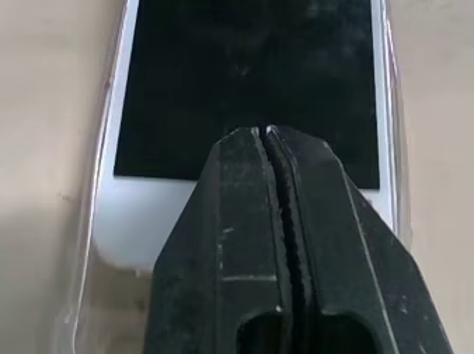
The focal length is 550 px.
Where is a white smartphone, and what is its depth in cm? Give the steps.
Location: (254, 27)
Edge pixels: (119, 38), (387, 33)
Apparent span = √((387 − 119)² + (38 − 33)²) = 268 px
True span ≈ 5.9 cm
Depth = focal length × true span ÷ apparent span = 550 × 5.9 ÷ 268 = 12.1 cm
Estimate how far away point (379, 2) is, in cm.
12.4
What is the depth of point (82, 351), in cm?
9.9
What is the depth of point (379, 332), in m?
0.06
